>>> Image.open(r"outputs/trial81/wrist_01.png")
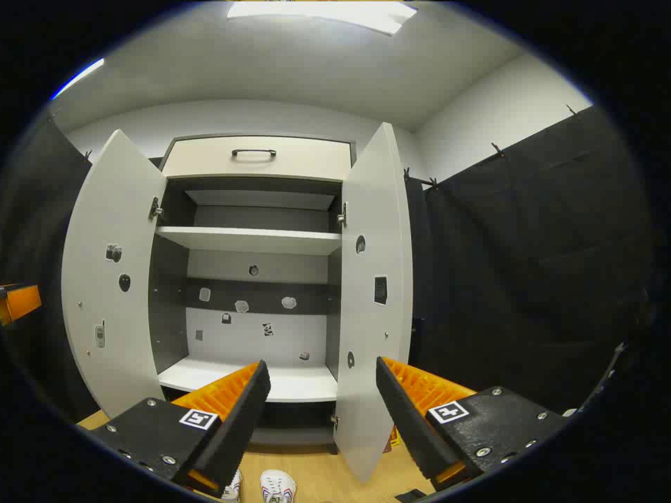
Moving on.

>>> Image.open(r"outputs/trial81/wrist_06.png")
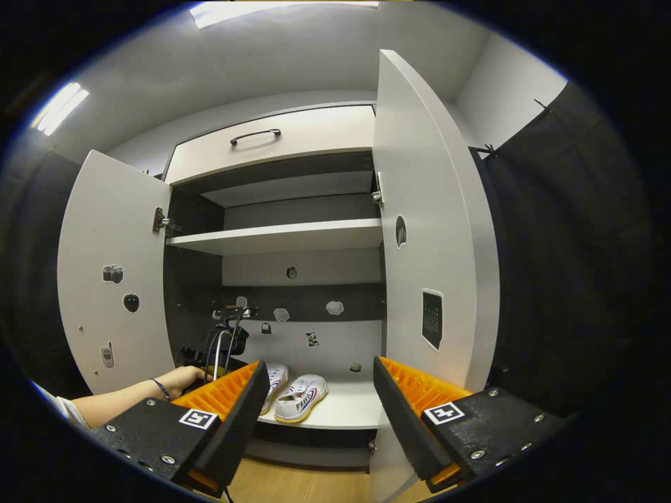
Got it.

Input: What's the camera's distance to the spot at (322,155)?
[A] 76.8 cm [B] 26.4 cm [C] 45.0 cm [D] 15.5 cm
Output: C
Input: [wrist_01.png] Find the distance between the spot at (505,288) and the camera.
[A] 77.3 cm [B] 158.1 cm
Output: A
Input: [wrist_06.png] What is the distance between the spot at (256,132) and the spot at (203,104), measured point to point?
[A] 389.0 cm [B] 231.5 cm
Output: B
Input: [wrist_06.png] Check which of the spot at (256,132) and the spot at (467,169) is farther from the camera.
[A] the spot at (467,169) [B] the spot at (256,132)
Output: B
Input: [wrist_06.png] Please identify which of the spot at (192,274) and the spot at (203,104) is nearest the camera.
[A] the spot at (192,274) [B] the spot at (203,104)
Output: A
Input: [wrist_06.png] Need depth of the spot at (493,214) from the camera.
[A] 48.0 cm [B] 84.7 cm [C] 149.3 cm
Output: B
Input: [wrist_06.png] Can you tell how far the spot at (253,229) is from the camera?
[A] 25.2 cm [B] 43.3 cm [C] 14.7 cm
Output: B
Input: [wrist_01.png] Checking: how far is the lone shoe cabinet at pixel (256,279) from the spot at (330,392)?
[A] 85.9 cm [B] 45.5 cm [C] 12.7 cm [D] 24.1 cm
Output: B
